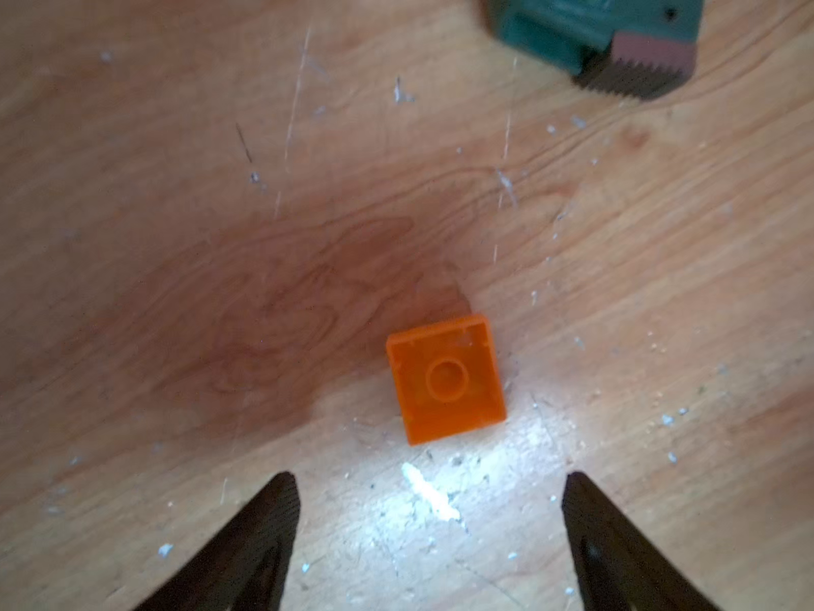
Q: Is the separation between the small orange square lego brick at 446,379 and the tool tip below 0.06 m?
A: Yes.
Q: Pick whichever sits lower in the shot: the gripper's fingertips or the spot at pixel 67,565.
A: The spot at pixel 67,565.
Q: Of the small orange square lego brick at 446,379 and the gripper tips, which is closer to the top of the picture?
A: The small orange square lego brick at 446,379.
